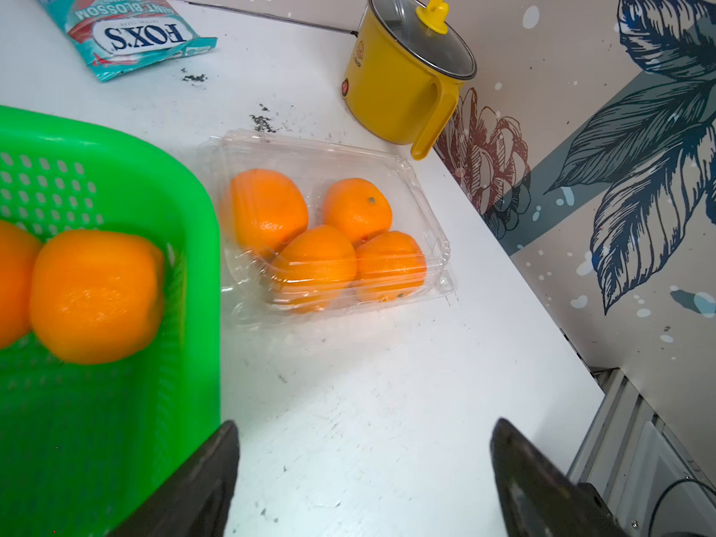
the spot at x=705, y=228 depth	33.5 cm
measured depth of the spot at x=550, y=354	40.3 cm
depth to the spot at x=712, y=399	38.2 cm
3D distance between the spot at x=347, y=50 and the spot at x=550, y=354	57.0 cm
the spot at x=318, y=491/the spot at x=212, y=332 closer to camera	the spot at x=212, y=332
